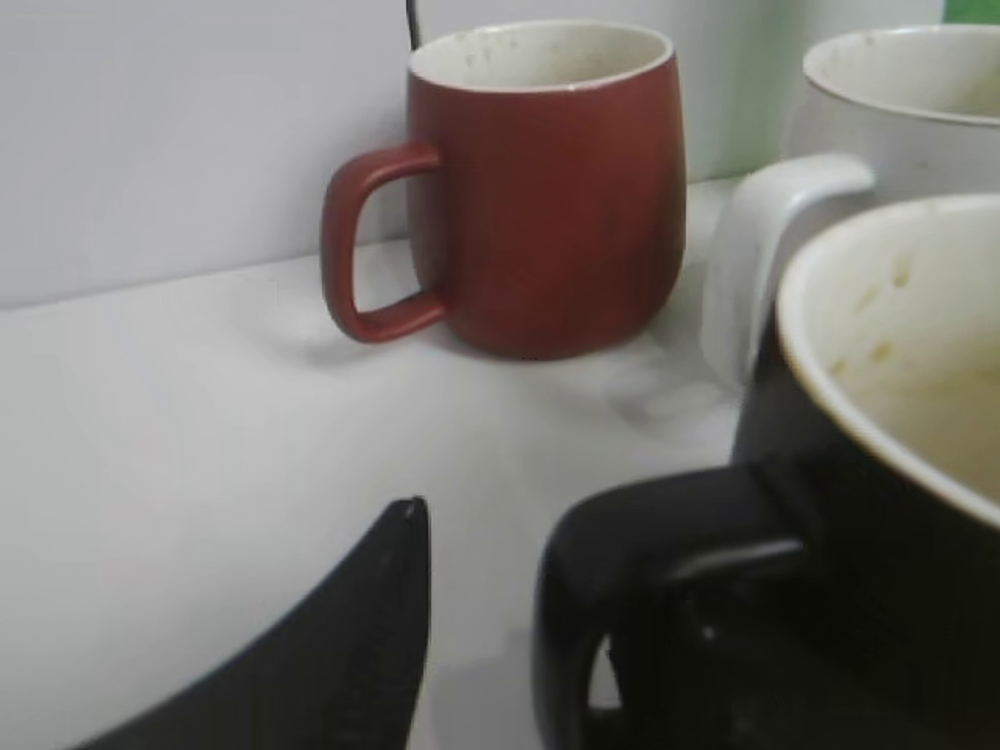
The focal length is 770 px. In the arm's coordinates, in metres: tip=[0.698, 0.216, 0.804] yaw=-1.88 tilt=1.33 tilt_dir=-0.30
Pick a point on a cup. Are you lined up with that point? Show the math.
Cup: pixel (542, 155)
Going straight down, the gripper lands at: (523, 723)
Error right in the picture: about 0.008 m
Error up in the picture: about 0.115 m
Picture right, in the arm's axes = (cos(yaw), sin(yaw)) = (cos(-1.88), sin(-1.88)) = (-0.304, -0.953)
Picture up, in the arm's axes = (-sin(yaw), cos(yaw)) = (0.953, -0.304)
Move = error right * picture right + error up * picture up = 0.008 * (-0.304, -0.953) + 0.115 * (0.953, -0.304) = (0.107, -0.043) m
Target = tip + move = (0.698, 0.216) + (0.107, -0.043) = (0.805, 0.173) m
Distance to move = sqrt(0.107^2 + (-0.043)^2) = 0.115 m
Lined up (within 0.02 m)? 0.115 >= 0.02, so no
